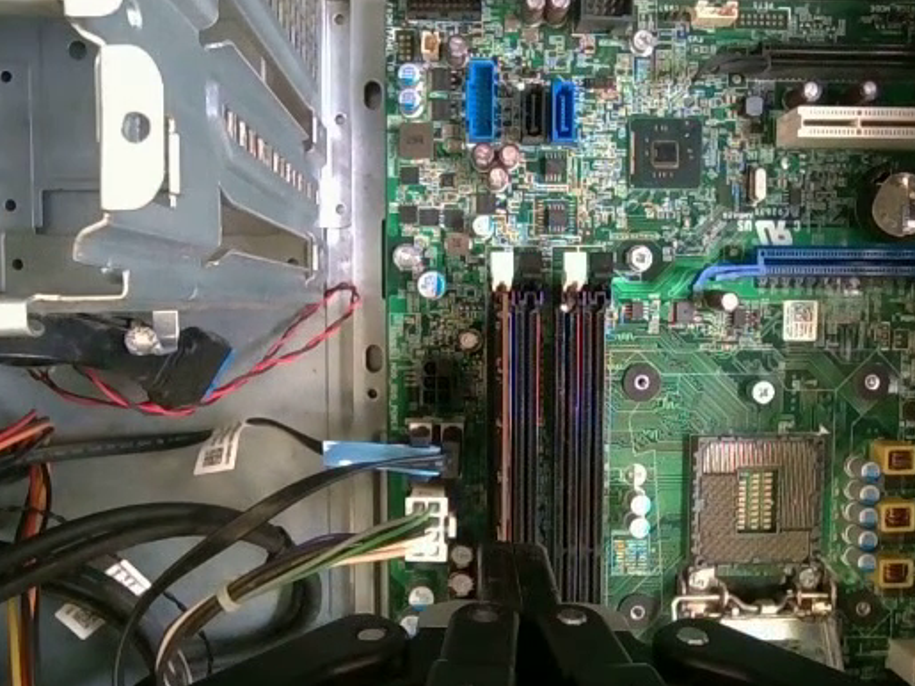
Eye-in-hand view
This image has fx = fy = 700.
<question>For the empty processor socket, is its width over 7.7 cm?</question>
<answer>No</answer>
<question>Please tell me the depth of the ram as seen from the camera.</question>
<answer>Around 21.2 cm.</answer>
<question>The empty processor socket — depth?</question>
<answer>Maybe 22.6 cm.</answer>
